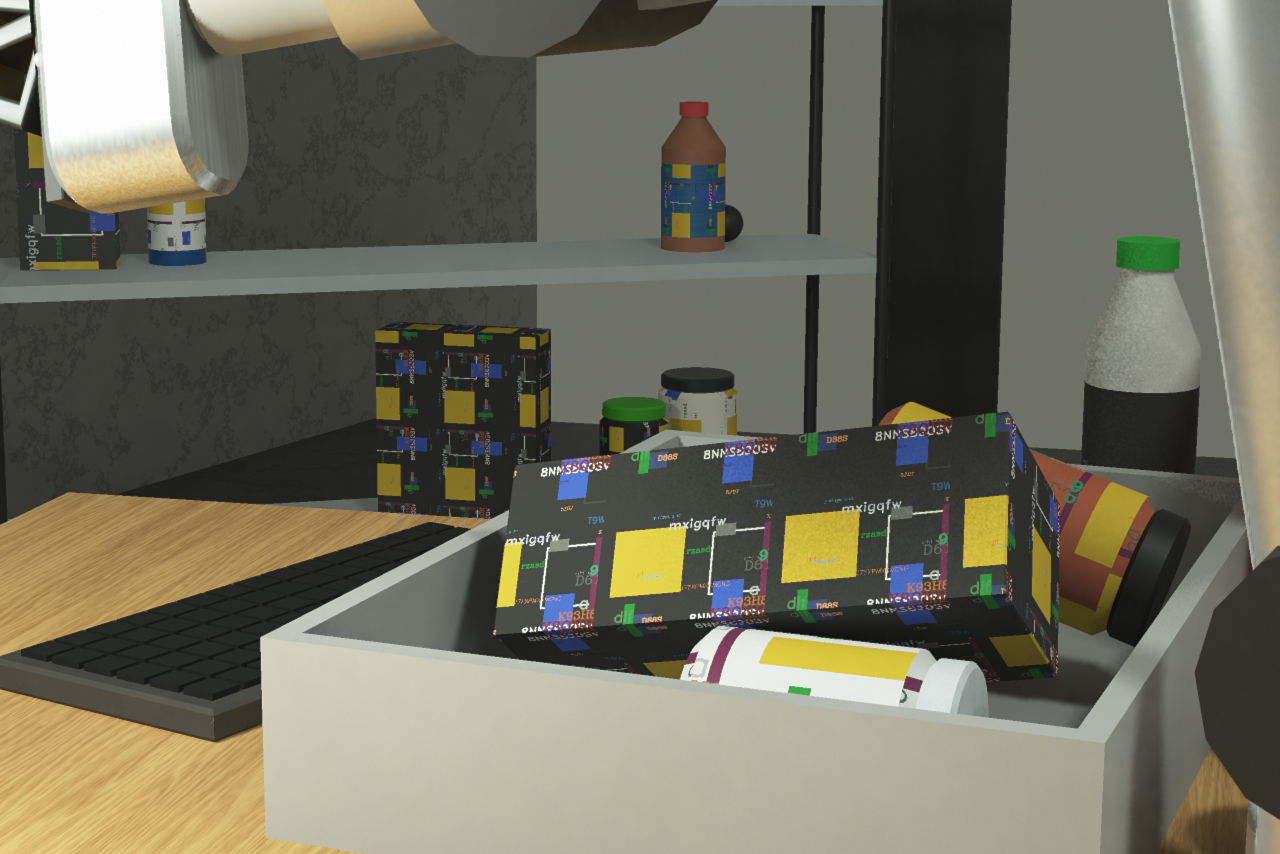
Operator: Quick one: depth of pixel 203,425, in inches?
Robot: 209
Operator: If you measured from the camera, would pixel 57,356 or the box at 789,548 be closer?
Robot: box at 789,548
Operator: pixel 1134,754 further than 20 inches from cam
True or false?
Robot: true
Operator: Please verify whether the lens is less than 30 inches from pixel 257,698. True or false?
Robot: false
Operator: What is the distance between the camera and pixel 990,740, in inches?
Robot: 31
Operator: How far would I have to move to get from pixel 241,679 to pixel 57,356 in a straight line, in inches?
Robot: 157
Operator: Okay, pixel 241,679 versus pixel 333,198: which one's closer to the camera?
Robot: pixel 241,679
